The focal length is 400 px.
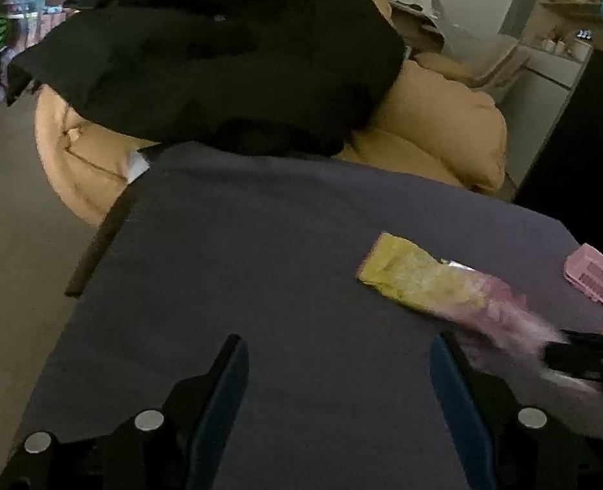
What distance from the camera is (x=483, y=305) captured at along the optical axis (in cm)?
25.8

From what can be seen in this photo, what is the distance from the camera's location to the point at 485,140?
1.847 feet

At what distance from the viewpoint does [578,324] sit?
12.41 inches

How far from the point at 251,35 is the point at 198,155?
259mm

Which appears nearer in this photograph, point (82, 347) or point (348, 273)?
point (82, 347)

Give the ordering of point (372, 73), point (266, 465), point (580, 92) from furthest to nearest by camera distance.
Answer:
point (580, 92)
point (372, 73)
point (266, 465)

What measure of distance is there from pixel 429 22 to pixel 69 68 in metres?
2.485

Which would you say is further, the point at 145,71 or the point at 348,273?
the point at 145,71

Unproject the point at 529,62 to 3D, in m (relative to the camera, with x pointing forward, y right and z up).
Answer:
(2.460, 1.725, 1.426)

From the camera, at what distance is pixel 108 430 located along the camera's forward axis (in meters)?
0.163

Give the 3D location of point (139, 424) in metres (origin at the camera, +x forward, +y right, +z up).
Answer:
(0.072, -0.034, -0.037)

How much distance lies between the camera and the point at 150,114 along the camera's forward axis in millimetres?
386

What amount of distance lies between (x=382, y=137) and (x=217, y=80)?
34.9 centimetres

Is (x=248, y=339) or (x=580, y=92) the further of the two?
(x=580, y=92)

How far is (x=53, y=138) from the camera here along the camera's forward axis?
0.435 metres

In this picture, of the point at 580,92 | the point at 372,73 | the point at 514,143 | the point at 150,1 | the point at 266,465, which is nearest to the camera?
the point at 266,465

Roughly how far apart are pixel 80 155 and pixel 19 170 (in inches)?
36.41

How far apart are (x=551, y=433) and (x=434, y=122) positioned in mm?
623

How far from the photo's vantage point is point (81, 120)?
424 mm

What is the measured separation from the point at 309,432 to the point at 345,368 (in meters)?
0.051

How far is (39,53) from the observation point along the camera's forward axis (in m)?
0.350

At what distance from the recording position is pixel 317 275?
0.293 meters

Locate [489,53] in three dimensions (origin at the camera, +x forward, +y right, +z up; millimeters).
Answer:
(1988, 1101, 1155)
